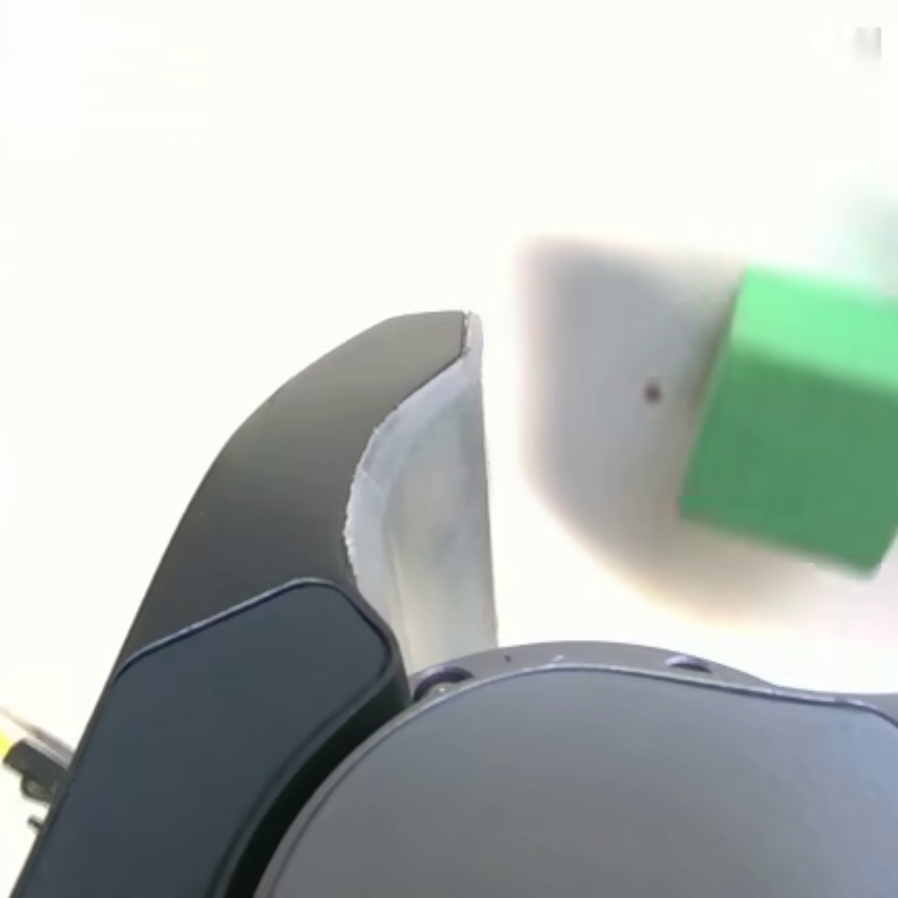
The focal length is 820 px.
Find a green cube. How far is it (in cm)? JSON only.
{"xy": [829, 407], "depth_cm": 14.7}
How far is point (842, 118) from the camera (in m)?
0.16
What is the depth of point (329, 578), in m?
0.07
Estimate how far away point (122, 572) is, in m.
0.31
